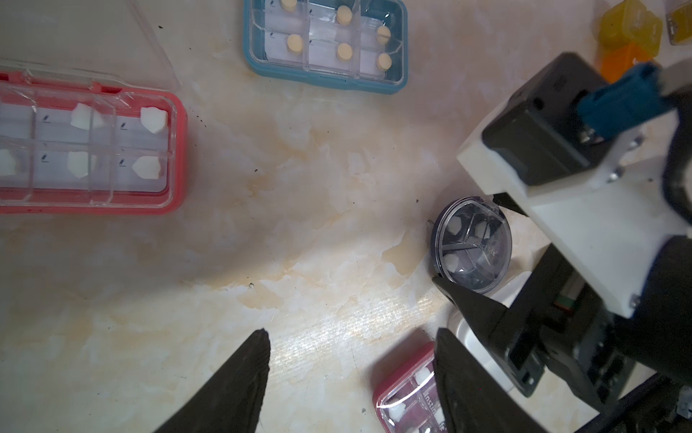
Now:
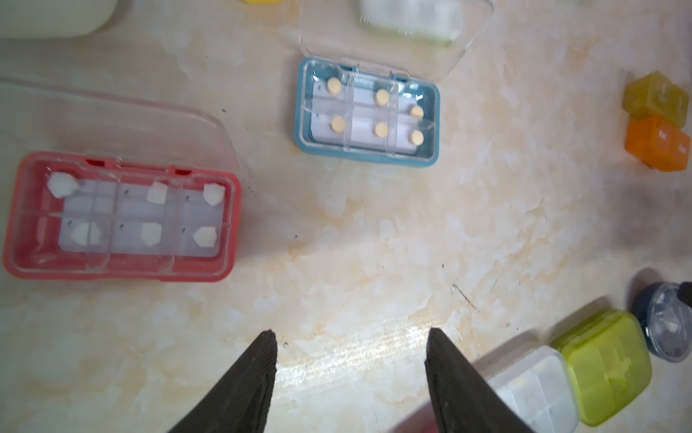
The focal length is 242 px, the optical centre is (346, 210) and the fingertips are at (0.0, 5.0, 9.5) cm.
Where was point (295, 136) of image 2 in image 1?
[245, 55]
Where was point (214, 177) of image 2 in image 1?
[150, 98]
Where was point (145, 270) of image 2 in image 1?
[76, 202]
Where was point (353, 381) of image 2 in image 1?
[326, 319]
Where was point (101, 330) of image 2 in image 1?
[33, 275]
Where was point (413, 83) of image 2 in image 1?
out of view
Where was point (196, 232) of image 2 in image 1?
[135, 163]
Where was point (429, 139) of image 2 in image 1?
[397, 63]
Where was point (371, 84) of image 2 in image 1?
[331, 1]
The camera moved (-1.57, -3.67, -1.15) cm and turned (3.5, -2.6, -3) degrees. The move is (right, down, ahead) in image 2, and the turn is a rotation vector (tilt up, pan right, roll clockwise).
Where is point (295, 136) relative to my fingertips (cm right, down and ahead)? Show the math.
Match in image 1: (245, 55)
Lens distortion: small
Corrected for the turn = (245, 55) rotated by (-3.5, 2.6, 3) degrees = (268, 73)
Disparity in y = 73 - 136 = -63 px
Pixels from centre = 73 - 210 = -137 px
Depth = (focal length · move down - pixels from centre · move ahead) / disparity = (242 · (-3.67) - (-137) · (-1.15)) / (-63) = (-888.14 - 157.55) / (-63) = -1045.69 / (-63) = 16.6 cm
Right of the camera ≈ -3.5 cm
Down from the camera ≈ -4.8 cm
From the fingertips = (right, down, depth) - fingertips = (-3.5, -4.8, 16.6) - (0.0, 5.0, 9.5) = (-3.5, -9.8, 7.1) cm
Would the fingertips close on that exact spot? no
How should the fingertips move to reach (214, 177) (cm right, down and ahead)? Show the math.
Match in image 1: (150, 98)
Lens distortion: small
Corrected for the turn = (150, 98) rotated by (-3.5, 2.6, 3) degrees = (178, 110)
Disparity in y = 110 - 177 = -67 px
Pixels from centre = 110 - 210 = -100 px
Depth = (focal length · move down - pixels from centre · move ahead) / disparity = (242 · (-3.67) - (-100) · (-1.15)) / (-67) = (-888.14 - 115) / (-67) = -1003.14 / (-67) = 15.0 cm
Right of the camera = (x - centre x) · depth / focal length = (214 - 346) · 15.0 / 242 = -8.2 cm
Down from the camera = (y - centre y) · depth / focal length = (177 - 210) · 15.0 / 242 = -2.0 cm
From the fingertips = (right, down, depth) - fingertips = (-8.2, -2.0, 15.0) - (0.0, 5.0, 9.5) = (-8.2, -7.0, 5.5) cm
Would the fingertips close on that exact spot? no
